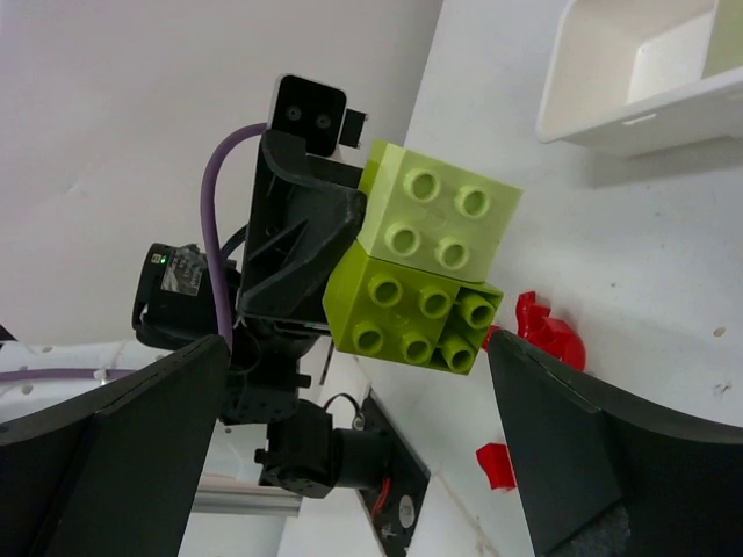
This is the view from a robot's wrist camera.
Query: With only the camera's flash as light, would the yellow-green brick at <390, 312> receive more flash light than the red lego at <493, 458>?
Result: yes
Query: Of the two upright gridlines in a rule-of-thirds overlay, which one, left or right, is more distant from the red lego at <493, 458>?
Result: left
